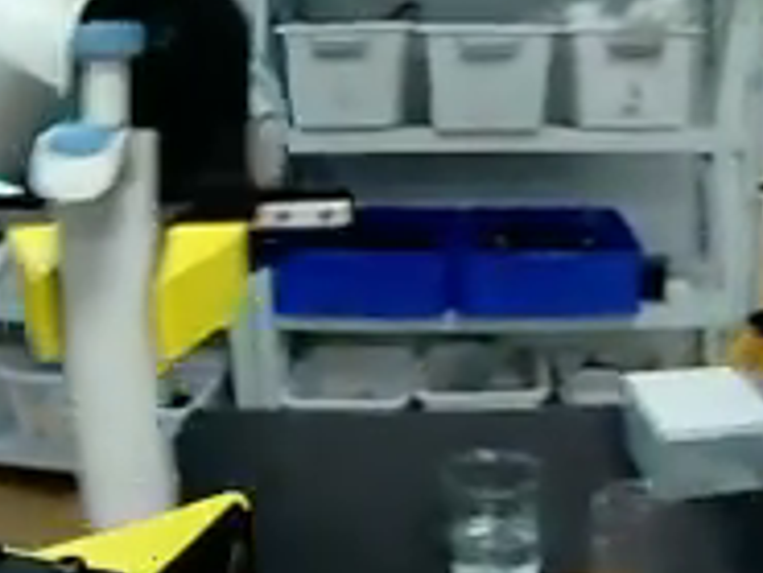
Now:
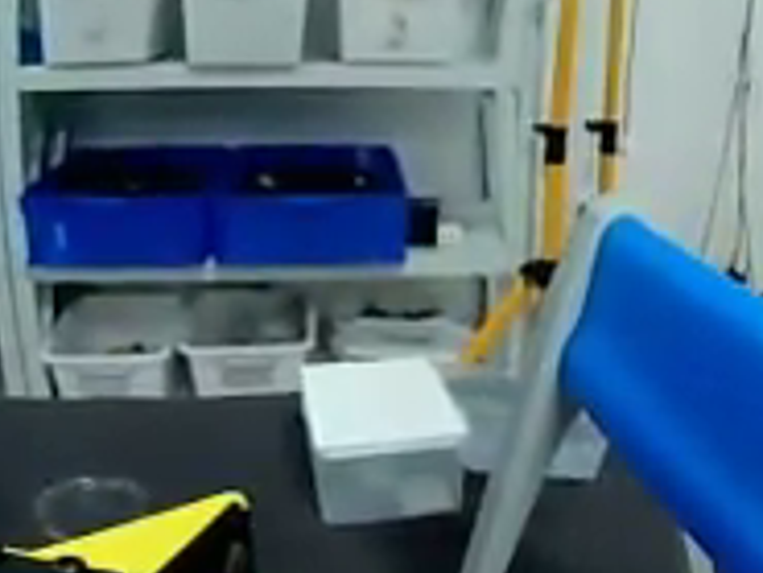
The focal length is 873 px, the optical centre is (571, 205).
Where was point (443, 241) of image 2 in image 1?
[671, 295]
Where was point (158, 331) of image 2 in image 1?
[391, 380]
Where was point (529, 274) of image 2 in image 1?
[757, 322]
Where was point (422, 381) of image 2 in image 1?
[733, 382]
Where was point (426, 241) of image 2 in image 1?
[656, 295]
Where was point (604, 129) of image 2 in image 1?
out of view
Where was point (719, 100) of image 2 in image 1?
out of view
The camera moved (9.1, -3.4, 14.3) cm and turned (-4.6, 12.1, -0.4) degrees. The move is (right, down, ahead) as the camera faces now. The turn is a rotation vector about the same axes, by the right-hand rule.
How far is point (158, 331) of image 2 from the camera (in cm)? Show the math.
Same point in image 1: (391, 380)
Lens distortion: too large to triangulate
Estimated depth ≈ 196.5 cm
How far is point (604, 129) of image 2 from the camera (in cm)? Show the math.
Same point in image 1: out of view, so can't triangulate
Estimated depth ≈ 205.3 cm
